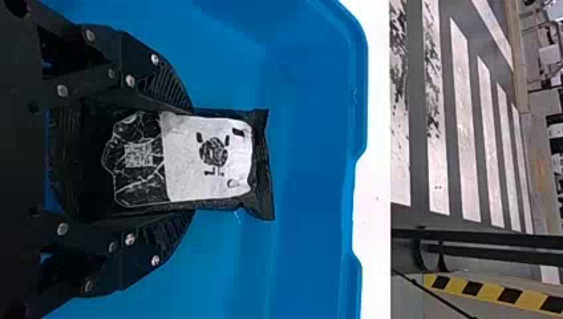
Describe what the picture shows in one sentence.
A black robotic gripper has its jaws around a black and white packet above a blue plastic container, with a grey and white striped surface and a strip of yellow-and-black hazard tape off to the right.
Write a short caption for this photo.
A black gripper holds a black-and-white packet over a blue bin.
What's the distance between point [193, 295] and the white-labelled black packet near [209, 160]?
~0.10 m
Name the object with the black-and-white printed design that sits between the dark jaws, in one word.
Packet
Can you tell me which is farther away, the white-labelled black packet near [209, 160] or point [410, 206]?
Point [410, 206]
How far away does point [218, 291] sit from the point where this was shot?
~0.22 m
